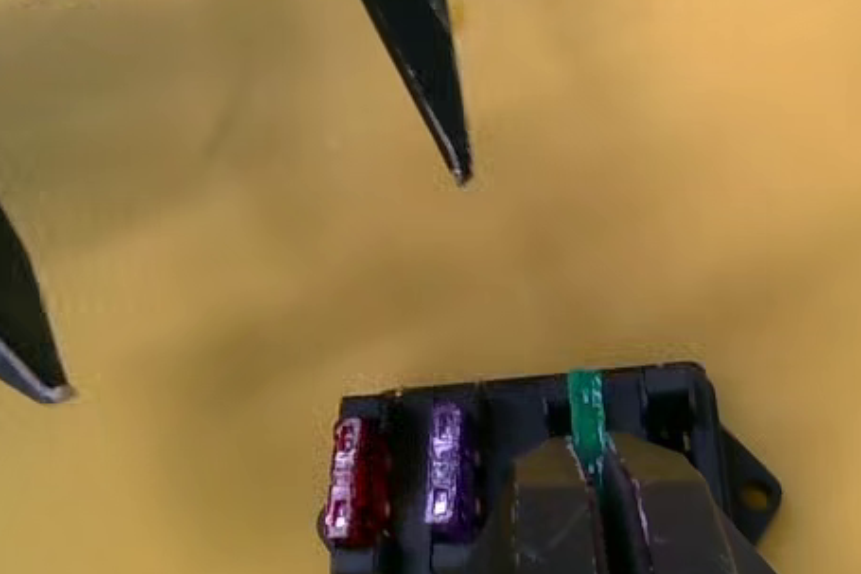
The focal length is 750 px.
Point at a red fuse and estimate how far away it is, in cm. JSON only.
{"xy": [358, 502], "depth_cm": 12.1}
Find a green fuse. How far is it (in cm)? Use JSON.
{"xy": [585, 385], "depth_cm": 11.4}
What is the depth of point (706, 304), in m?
0.145
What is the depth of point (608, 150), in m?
0.163
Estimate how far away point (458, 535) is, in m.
0.120
